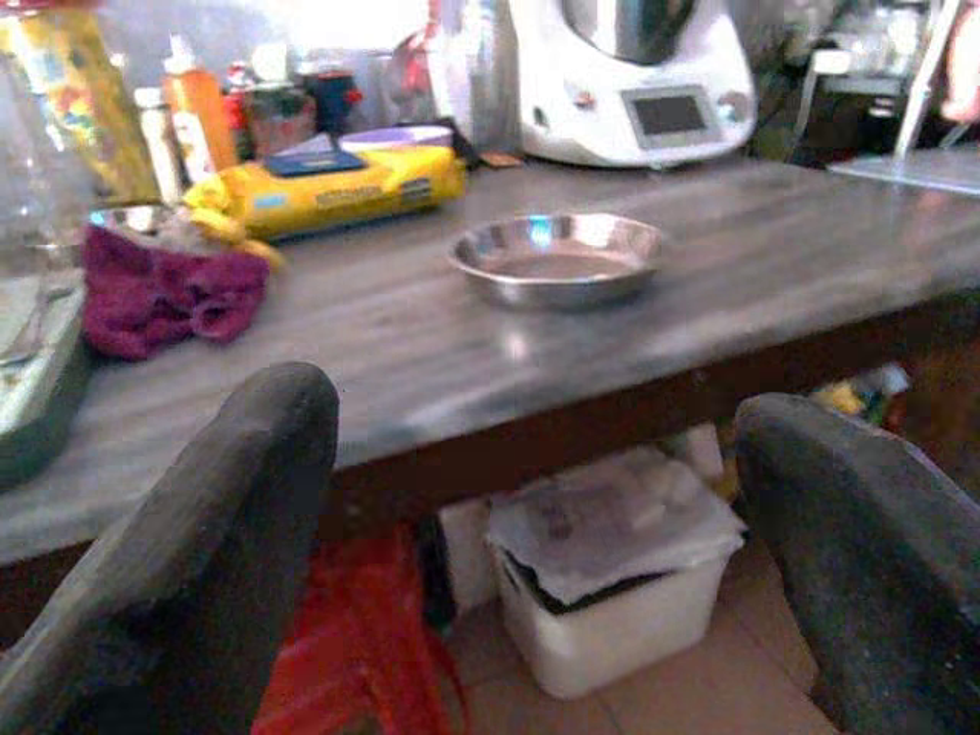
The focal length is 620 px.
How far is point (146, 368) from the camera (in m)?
0.361
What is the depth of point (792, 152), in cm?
96.8
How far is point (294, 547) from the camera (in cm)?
8.3
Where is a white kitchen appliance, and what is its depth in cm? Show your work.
Position in the image: (631, 83)
Edge pixels: (519, 83), (752, 83)
Apparent size = 752 - 519 = 233 px
Real size ≈ 29.4 cm
Depth = focal length × real size / apparent size = 620 × 29.4 / 233 = 78.2 cm
